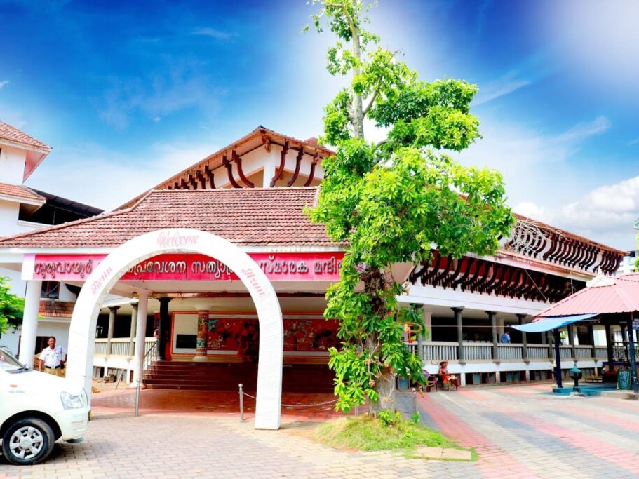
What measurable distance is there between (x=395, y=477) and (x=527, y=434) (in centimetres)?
461

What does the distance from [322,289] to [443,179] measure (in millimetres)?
6016

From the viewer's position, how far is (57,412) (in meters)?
7.23

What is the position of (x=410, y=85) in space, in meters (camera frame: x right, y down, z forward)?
(1.80, -3.05, 10.45)

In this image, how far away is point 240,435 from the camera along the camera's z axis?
31.8 ft

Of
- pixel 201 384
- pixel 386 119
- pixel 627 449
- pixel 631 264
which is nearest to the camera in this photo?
pixel 627 449

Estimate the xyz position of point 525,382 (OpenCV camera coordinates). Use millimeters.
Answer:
(9606, 6662, 24608)

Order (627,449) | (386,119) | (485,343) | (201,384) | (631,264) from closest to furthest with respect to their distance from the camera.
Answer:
(627,449)
(386,119)
(201,384)
(485,343)
(631,264)

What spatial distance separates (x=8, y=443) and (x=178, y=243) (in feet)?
16.6

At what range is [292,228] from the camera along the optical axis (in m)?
12.2

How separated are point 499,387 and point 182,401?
13.5m

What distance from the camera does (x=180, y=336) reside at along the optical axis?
71.4 feet

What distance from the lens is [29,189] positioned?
29.3 metres

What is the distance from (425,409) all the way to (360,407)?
198cm

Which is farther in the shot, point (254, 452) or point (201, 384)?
point (201, 384)

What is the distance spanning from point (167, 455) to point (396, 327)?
4192 millimetres

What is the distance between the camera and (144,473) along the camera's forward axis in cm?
688

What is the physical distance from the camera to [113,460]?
7581 mm

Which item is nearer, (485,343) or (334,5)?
(334,5)

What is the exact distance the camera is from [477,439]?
9722mm

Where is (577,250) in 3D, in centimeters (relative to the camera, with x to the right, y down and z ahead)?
(1534, 62, 3136)

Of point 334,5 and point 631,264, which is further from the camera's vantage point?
point 631,264

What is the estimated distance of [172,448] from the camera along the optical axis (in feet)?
27.9
